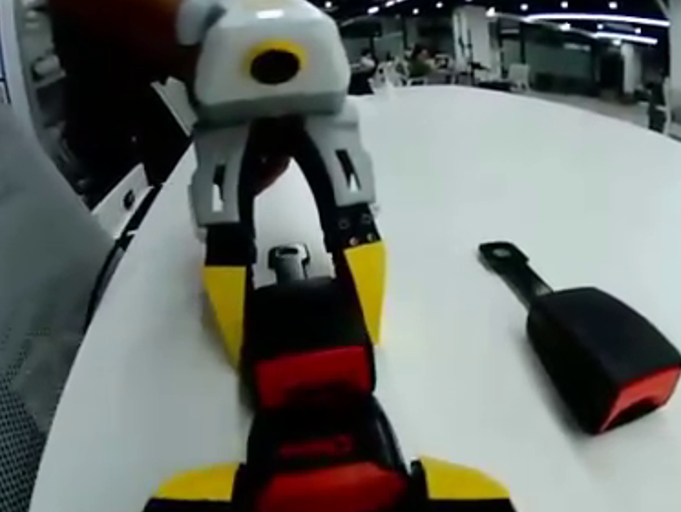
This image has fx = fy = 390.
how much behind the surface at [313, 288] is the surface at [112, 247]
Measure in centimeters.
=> 12.2cm
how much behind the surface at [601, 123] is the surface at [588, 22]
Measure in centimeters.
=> 347.7cm
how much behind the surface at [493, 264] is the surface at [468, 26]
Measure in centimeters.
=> 504.5cm
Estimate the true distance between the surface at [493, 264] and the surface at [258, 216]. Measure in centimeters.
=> 20.9cm
